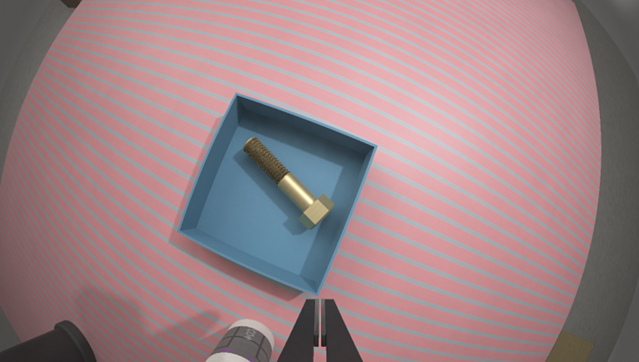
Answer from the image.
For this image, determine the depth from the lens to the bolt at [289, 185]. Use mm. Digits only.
187

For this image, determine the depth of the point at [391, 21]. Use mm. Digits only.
232

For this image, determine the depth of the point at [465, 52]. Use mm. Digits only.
232

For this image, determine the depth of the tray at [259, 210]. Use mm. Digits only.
205

